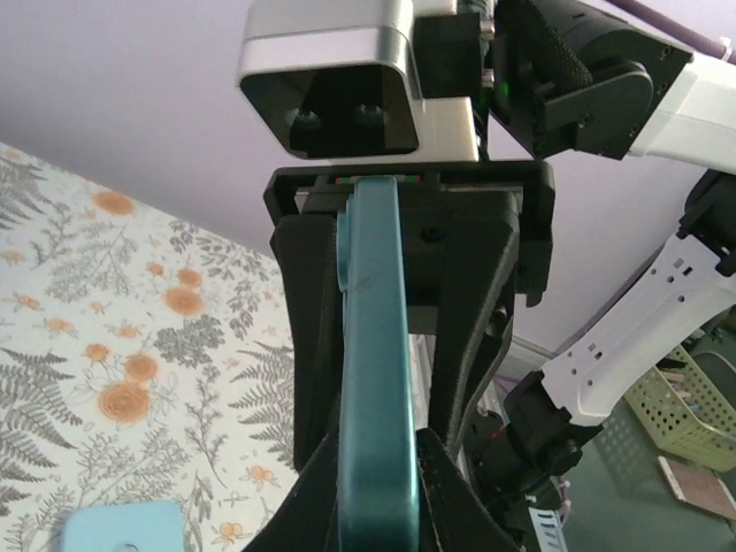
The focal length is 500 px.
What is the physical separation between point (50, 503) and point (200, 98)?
479mm

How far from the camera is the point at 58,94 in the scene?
622 millimetres

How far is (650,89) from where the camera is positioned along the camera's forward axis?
21.8 centimetres

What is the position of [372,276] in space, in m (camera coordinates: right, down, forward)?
(0.001, 0.000, 0.071)

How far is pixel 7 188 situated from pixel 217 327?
0.275m

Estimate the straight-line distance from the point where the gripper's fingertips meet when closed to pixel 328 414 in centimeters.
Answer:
4.9

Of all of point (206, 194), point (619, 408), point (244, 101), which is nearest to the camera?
point (244, 101)

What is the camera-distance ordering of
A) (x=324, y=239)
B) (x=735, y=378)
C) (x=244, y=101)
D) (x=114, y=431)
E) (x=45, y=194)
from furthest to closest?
(x=735, y=378) > (x=244, y=101) > (x=45, y=194) > (x=114, y=431) > (x=324, y=239)

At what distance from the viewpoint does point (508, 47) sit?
221 millimetres

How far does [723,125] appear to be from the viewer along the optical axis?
273 mm

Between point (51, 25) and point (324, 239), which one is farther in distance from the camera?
point (51, 25)

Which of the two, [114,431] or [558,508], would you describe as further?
[558,508]

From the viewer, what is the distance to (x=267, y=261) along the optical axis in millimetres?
685

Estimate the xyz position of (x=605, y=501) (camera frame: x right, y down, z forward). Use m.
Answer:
(0.315, 0.299, 0.650)

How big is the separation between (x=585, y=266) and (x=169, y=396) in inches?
25.61

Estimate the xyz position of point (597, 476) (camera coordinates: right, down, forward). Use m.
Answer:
(0.319, 0.279, 0.684)

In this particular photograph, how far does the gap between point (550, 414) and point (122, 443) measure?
388mm

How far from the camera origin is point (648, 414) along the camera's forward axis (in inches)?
33.20

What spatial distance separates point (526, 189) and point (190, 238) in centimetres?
54.8

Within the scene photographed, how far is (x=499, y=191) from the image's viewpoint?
163mm

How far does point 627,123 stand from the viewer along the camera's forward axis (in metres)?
0.228

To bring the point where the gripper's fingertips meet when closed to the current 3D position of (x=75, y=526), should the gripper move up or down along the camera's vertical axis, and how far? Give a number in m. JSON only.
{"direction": "down", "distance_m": 0.132}

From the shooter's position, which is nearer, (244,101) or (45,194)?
(45,194)

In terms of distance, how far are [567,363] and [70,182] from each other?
0.602 meters

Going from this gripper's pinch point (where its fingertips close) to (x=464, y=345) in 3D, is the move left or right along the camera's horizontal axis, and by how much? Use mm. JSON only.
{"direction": "right", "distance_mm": 23}

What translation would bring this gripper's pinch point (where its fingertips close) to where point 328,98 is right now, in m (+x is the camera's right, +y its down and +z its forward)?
(-0.013, -0.079, 0.030)

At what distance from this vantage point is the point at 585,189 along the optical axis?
0.725 m
